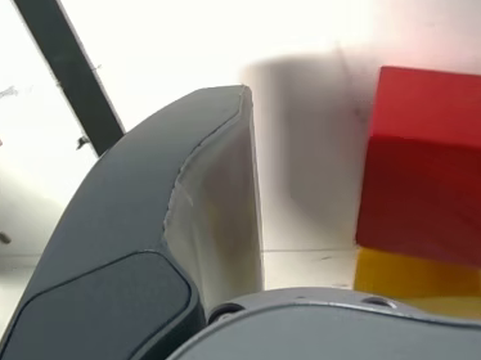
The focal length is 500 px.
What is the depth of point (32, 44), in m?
0.192
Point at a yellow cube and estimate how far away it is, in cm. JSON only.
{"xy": [422, 278], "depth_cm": 14.8}
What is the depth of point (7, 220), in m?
0.260
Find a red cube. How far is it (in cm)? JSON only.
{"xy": [450, 162], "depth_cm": 12.3}
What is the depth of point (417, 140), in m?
0.122
